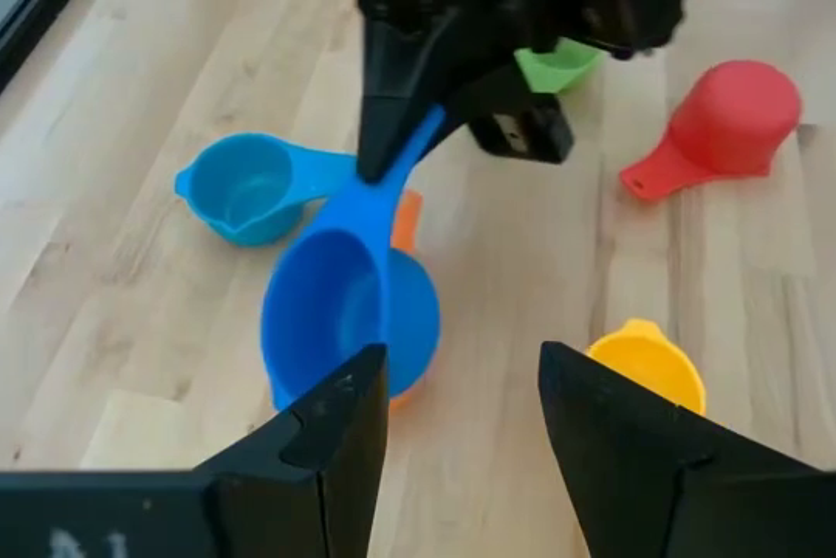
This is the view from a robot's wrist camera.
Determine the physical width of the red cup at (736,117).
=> Around 0.10 m.
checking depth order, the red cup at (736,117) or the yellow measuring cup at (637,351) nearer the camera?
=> The yellow measuring cup.
